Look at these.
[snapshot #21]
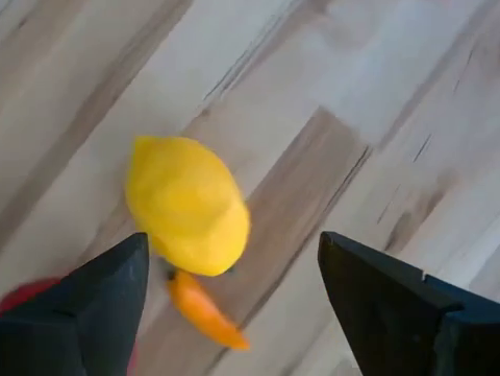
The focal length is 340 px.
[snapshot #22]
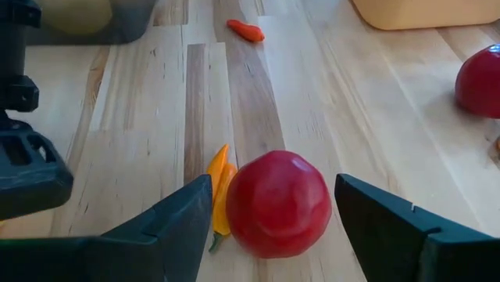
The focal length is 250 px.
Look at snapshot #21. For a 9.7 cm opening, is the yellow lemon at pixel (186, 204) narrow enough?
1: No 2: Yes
2: Yes
